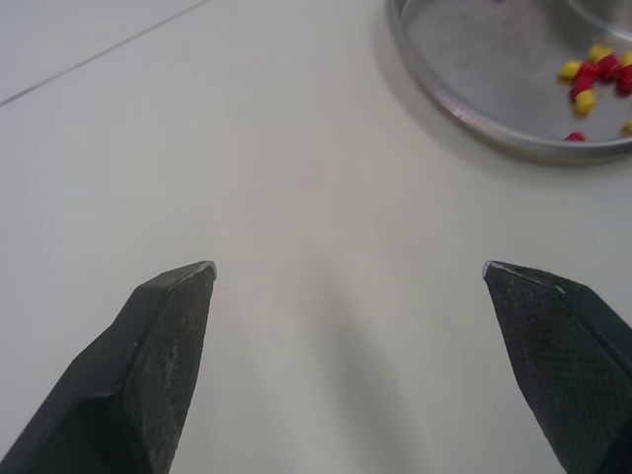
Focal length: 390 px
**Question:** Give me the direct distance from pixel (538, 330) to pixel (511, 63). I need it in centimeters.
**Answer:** 18.8

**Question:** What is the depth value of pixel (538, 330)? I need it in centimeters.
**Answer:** 7.8

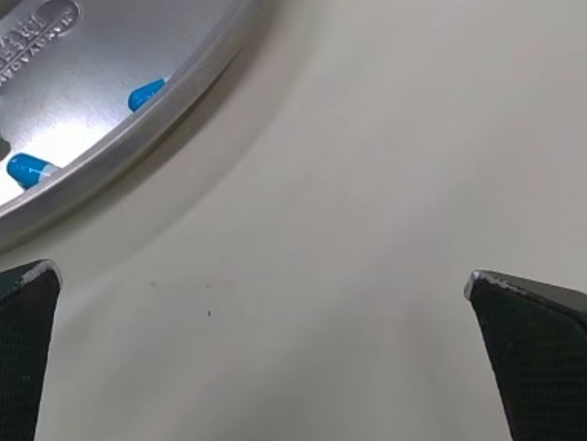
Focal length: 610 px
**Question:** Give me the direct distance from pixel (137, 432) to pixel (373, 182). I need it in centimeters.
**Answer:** 8.0

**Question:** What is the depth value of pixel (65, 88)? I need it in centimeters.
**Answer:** 16.3

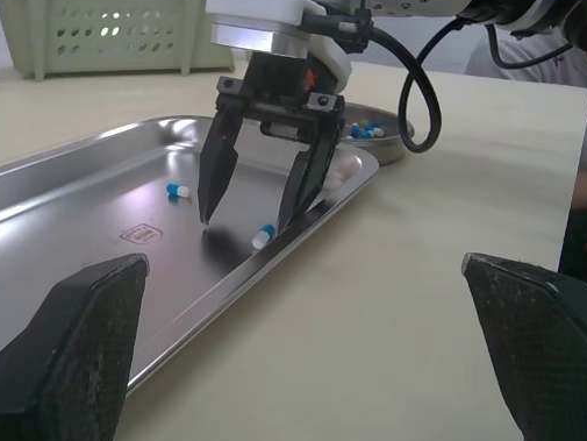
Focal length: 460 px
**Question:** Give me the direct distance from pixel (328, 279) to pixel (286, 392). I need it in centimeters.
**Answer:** 7.5

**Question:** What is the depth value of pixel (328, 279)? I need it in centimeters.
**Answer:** 23.1

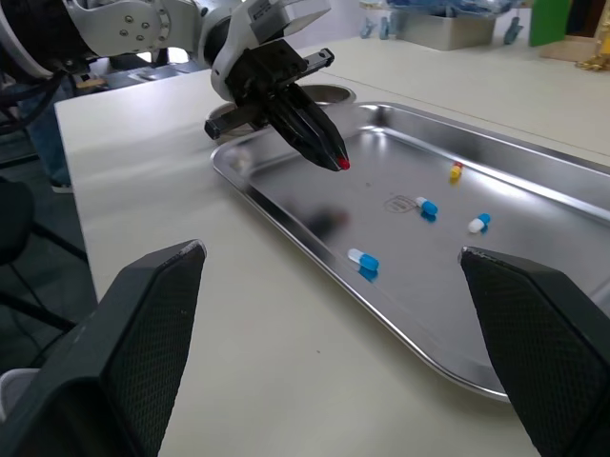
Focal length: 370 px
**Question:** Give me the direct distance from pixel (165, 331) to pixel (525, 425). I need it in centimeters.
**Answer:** 7.6

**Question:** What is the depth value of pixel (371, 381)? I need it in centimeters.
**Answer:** 16.6

